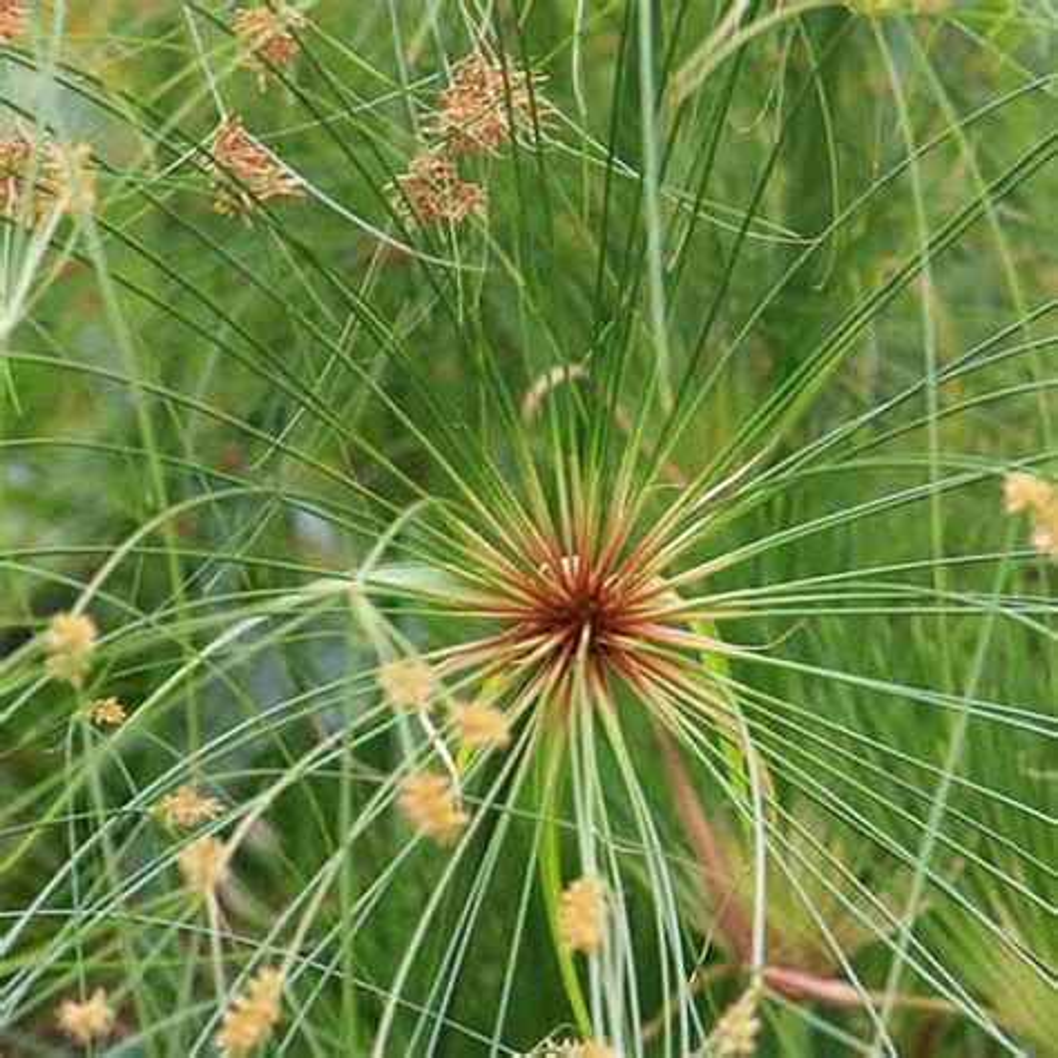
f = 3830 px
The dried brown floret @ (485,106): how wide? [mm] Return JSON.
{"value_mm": 25}
